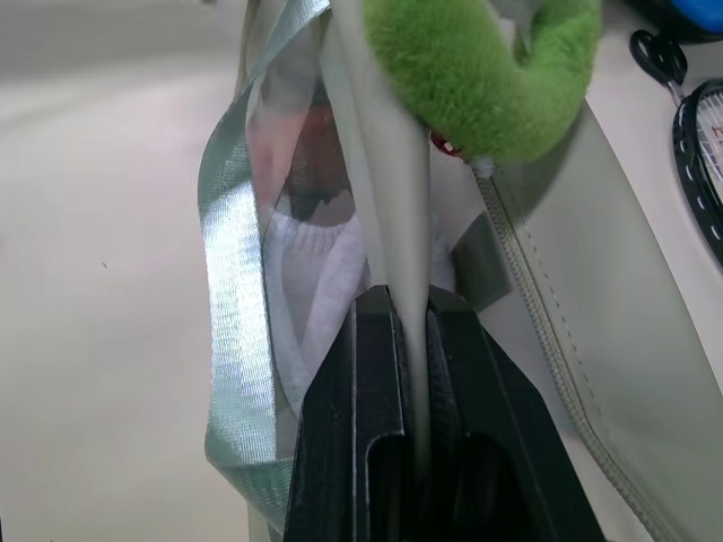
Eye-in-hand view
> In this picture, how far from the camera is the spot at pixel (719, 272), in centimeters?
Around 34.7 centimeters
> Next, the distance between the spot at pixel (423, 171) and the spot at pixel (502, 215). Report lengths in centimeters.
Around 3.0 centimeters
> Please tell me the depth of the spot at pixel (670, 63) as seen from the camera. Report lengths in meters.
Around 0.439 meters
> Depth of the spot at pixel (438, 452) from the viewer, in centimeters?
Around 6.4 centimeters
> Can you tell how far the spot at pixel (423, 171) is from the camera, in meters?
Around 0.082 meters
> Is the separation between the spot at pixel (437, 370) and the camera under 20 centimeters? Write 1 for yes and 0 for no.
1
